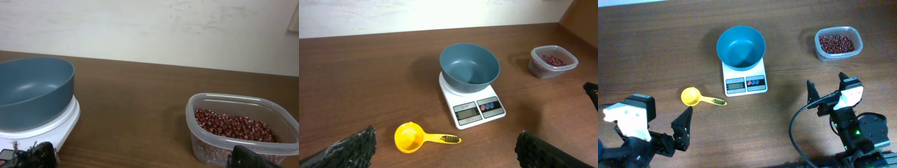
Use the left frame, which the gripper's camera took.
Relative to the camera, the tub at (245, 132) sits at a depth of 11.6 inches.
The sideways correction needed to align the end effector with the bowl at (18, 91) is 9.7 inches left.
To line the gripper up with the tub at (245, 132), it needs to move 6.4 inches right.
Along the tool axis, the bowl at (18, 91) sits beyond the tool tip by 9.7 inches.
